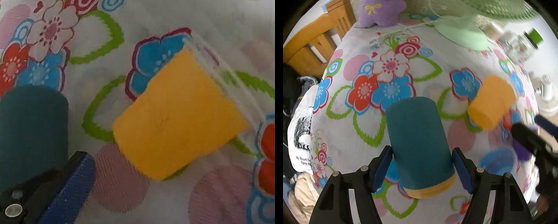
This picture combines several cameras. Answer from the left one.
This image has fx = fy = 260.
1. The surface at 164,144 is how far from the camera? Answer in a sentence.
The picture puts the surface at 164,144 at a depth of 155 millimeters.
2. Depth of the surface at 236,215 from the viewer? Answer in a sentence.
Judging by eye, the surface at 236,215 is 174 millimeters from the camera.
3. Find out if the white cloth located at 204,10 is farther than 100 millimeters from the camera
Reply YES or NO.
YES
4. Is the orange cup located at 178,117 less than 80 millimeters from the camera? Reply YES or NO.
NO
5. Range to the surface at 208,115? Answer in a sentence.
The camera depth at the surface at 208,115 is 141 millimeters.
